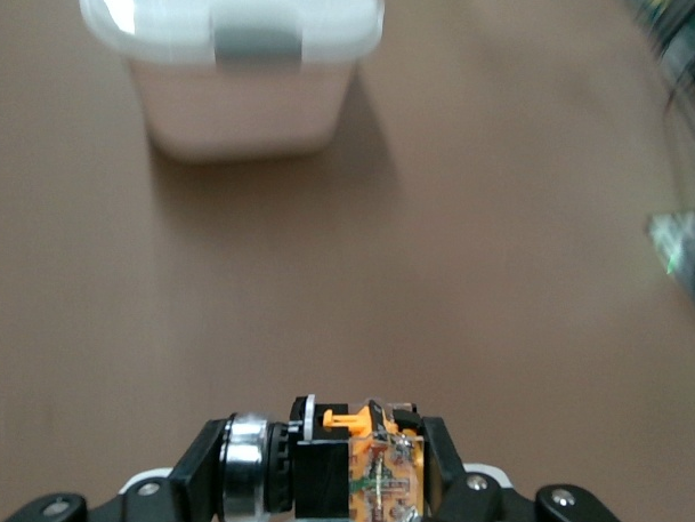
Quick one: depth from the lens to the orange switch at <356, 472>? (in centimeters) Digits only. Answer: 13.2
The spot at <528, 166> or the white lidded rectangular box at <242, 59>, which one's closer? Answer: white lidded rectangular box at <242, 59>
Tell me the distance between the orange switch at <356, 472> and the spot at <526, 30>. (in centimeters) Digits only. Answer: 76.5
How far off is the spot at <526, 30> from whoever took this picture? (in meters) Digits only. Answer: 0.699
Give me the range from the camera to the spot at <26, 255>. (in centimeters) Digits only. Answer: 37.8
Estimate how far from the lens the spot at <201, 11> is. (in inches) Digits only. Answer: 13.2
